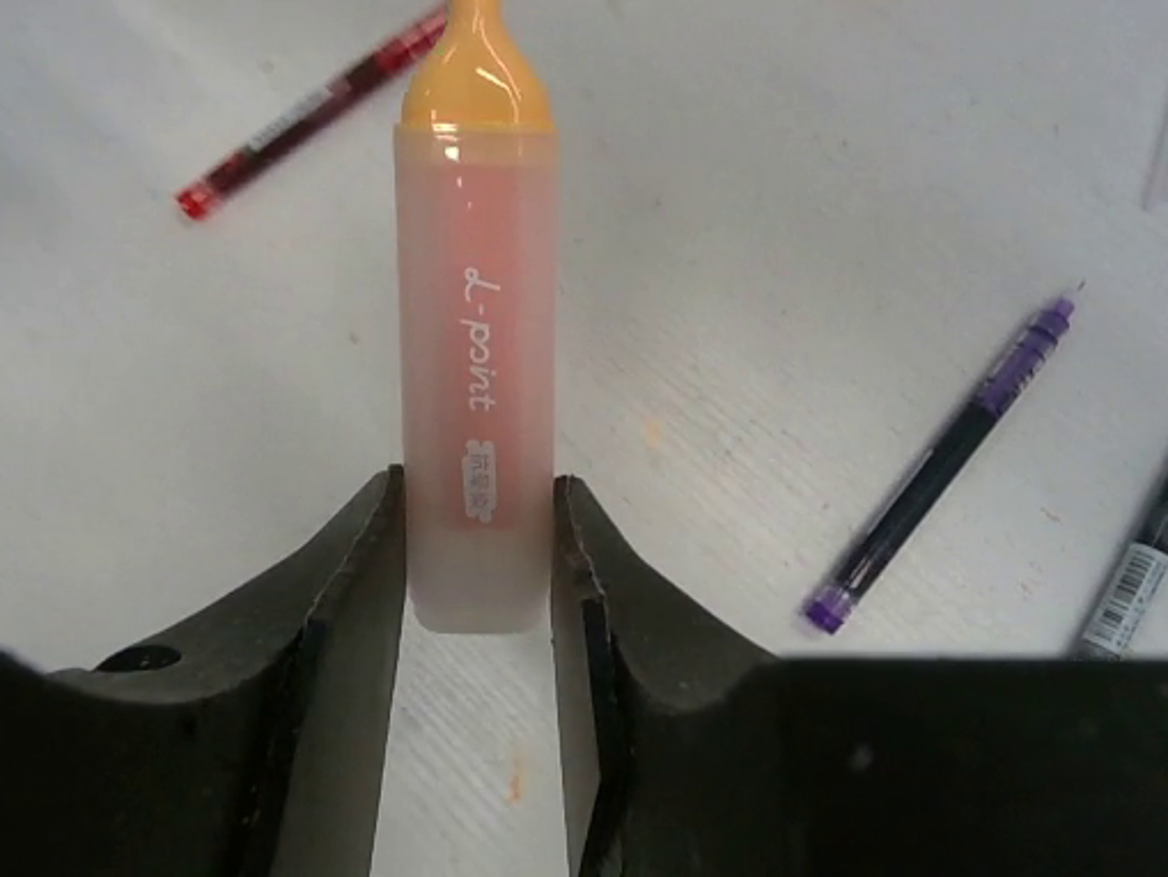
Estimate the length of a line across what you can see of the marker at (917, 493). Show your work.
Actual size ~ 11.6 cm
Edges: (816, 625), (1068, 298)
Apparent size = sqrt((1068 - 816)**2 + (625 - 298)**2) = 413 px
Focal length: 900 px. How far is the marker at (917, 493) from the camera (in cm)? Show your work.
Depth = focal length * actual size / apparent size = 900 * 11.6 / 413 = 25.3 cm
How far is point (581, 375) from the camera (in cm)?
26.5
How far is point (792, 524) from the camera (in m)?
0.254
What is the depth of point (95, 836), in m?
0.045
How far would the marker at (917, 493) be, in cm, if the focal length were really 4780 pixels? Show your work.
Depth = focal length * actual size / apparent size = 4780 * 11.6 / 413 = 134.3 cm
